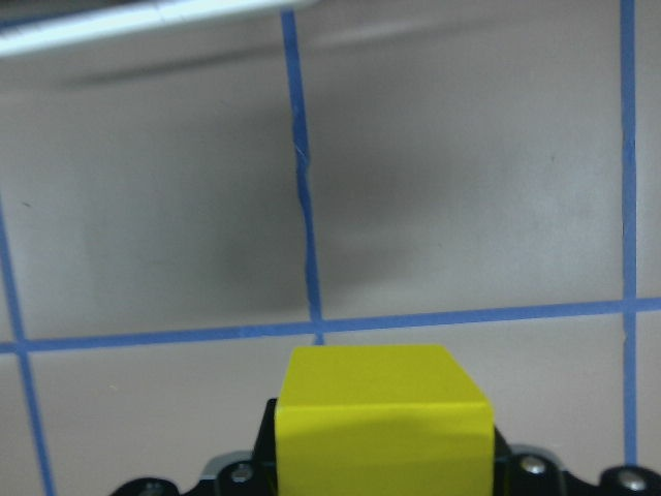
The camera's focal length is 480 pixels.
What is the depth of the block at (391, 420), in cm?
11.1
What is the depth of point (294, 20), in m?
0.356
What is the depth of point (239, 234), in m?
0.381
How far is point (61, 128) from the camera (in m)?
0.377
